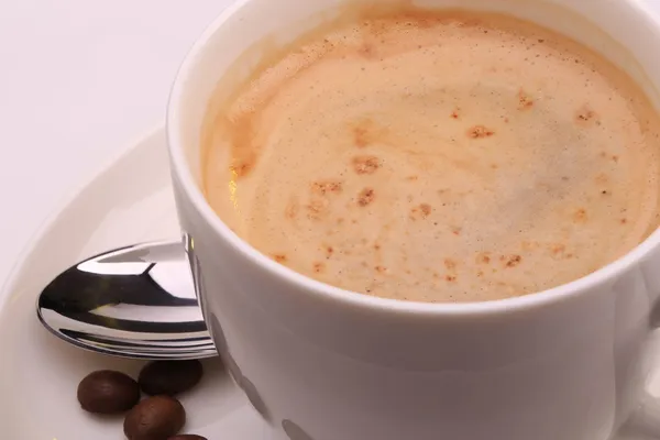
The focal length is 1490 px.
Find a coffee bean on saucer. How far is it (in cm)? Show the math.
Location: (169, 376)
Edges: (139, 382), (202, 371)
Span in pixels = sqrt((202 - 139)^2 + (382 - 371)^2) = 64 px
Physical span: about 1.1 cm
Depth = focal length * physical span / span in pixels = 1490 * 1.1 / 64 = 25.6 cm
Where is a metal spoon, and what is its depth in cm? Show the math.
Location: (129, 305)
Edges: (39, 298), (199, 311)
Span in pixels = sqrt((199 - 39)^2 + (311 - 298)^2) = 161 px
Physical span: about 2.9 cm
Depth = focal length * physical span / span in pixels = 1490 * 2.9 / 161 = 26.8 cm
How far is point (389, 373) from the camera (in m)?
0.200
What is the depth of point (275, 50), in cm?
24.9
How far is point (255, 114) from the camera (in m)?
0.245
